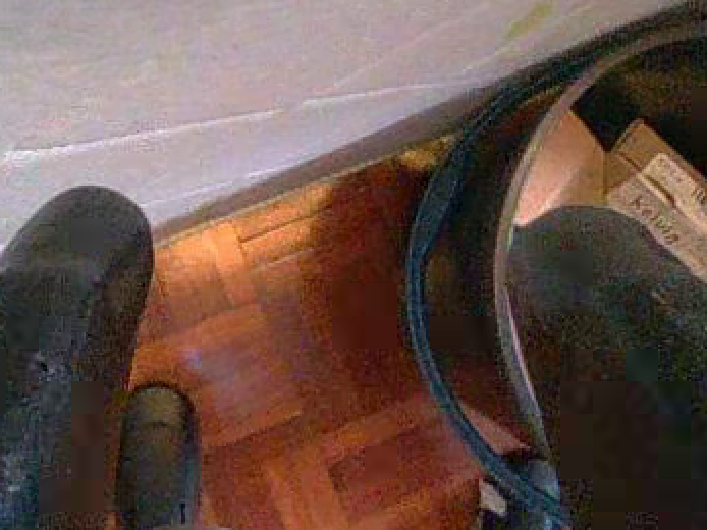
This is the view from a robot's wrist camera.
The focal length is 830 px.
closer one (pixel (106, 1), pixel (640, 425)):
Pixel (640, 425)
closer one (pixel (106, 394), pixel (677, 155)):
Pixel (106, 394)
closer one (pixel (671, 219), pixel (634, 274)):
Pixel (634, 274)
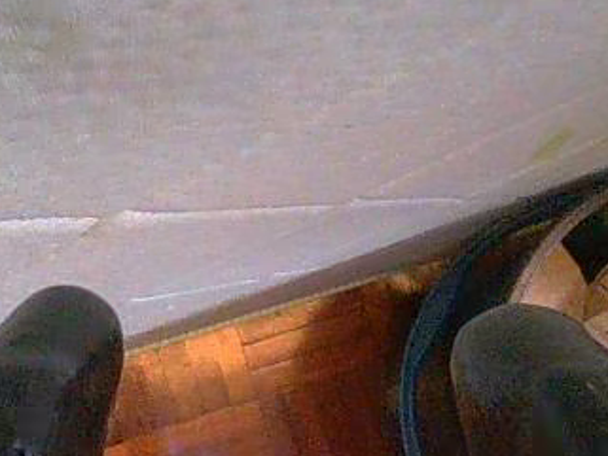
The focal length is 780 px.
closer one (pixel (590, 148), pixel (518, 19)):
Pixel (518, 19)
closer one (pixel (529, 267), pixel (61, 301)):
Pixel (61, 301)
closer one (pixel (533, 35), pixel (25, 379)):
Pixel (25, 379)
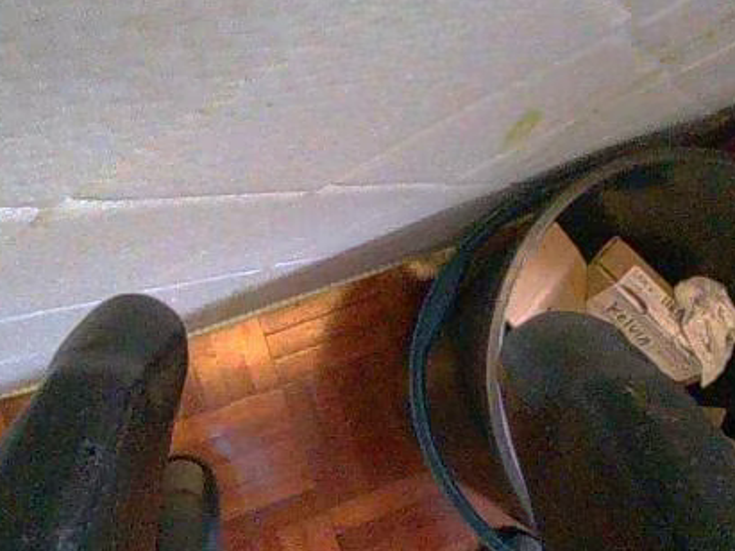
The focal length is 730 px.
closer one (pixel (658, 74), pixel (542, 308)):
Pixel (658, 74)
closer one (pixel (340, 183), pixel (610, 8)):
Pixel (610, 8)
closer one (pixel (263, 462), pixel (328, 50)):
Pixel (328, 50)
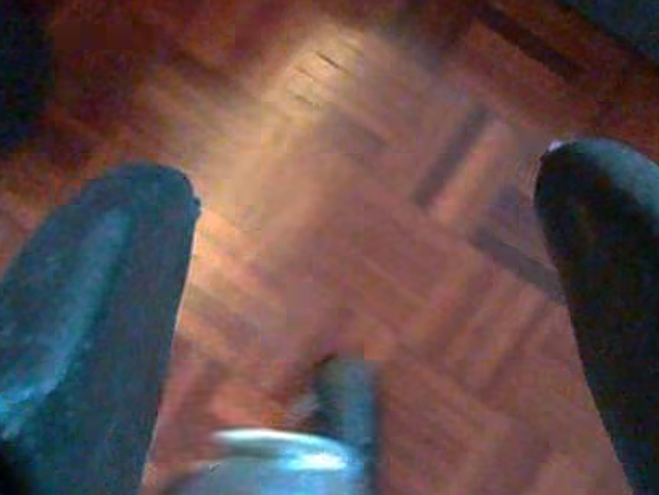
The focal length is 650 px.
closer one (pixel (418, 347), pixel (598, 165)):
Pixel (598, 165)
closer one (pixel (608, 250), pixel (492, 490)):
Pixel (608, 250)
